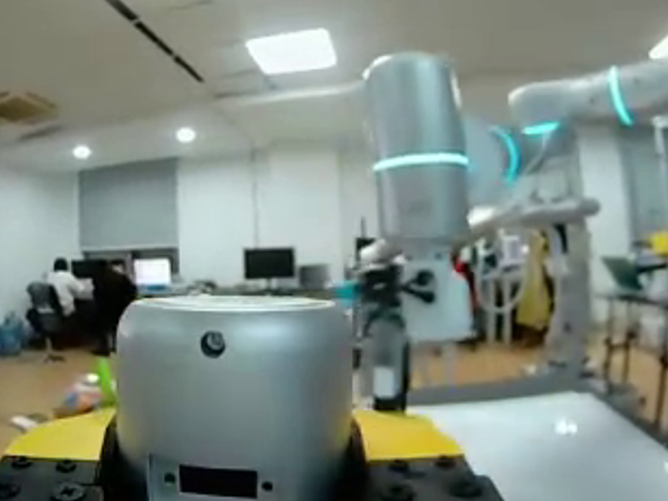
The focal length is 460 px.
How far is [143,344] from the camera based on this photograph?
0.245 ft

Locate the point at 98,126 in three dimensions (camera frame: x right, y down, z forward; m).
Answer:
(-2.446, -1.309, 4.231)

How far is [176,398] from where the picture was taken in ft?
0.237

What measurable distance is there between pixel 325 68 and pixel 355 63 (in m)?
0.262

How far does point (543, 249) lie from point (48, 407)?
179.18 inches

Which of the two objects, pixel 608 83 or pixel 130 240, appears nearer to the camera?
pixel 608 83

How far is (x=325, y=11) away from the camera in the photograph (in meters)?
2.766

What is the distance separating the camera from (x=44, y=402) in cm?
277.7

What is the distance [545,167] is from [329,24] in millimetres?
2601

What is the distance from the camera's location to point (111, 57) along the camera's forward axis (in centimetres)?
292.4

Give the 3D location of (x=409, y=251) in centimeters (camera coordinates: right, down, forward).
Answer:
(7.4, 0.2, 44.5)

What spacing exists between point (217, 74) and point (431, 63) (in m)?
3.526

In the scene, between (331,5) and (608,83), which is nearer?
(608,83)

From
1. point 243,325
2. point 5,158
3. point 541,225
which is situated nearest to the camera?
point 243,325

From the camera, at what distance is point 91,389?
2333mm

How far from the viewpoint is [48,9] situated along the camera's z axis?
2.119 m

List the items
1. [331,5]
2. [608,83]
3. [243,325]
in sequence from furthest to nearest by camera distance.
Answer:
[331,5] > [608,83] > [243,325]

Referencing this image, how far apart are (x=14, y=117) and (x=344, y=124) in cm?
351.1

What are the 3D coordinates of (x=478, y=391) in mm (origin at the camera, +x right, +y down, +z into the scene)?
(277, 262, 800)

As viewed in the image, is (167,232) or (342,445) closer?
(342,445)

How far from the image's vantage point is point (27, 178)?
461.9cm

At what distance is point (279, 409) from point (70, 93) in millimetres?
4269

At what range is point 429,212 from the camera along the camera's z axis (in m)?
0.427
